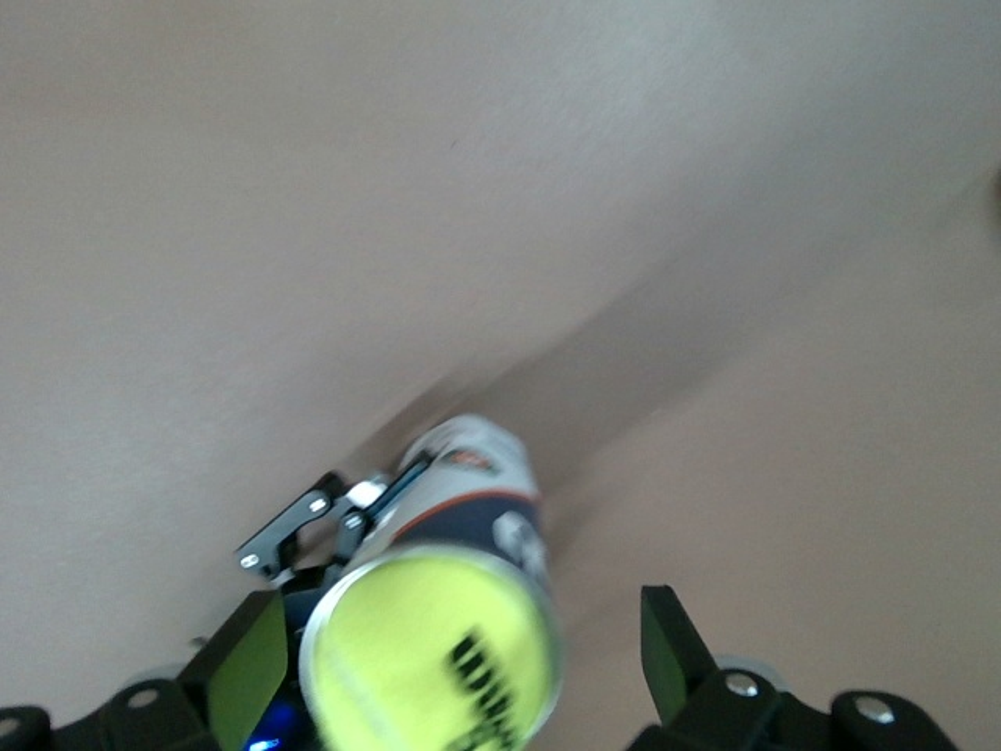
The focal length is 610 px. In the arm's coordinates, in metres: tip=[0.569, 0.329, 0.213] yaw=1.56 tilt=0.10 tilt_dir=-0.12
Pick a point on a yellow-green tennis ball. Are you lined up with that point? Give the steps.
Yellow-green tennis ball: at (429, 656)
Going straight down, the gripper lands at: (467, 567)
Error right in the picture ≈ -0.011 m
Error up in the picture ≈ -0.024 m
Picture right, in the arm's axes = (cos(yaw), sin(yaw)) = (cos(1.56), sin(1.56)) = (0.011, 1.000)
Picture up, in the arm's axes = (-sin(yaw), cos(yaw)) = (-1.000, 0.011)
Move = error right · picture right + error up · picture up = -0.011 · (0.011, 1.000) + (-0.024) · (-1.000, 0.011) = (0.024, -0.011) m
Target = tip + move = (0.569, 0.329) + (0.024, -0.011) = (0.593, 0.318) m
Distance to move = √(0.024² + (-0.011)²) = 0.026 m
Lined up (within 0.02 m)? 0.026 ≥ 0.02, so no
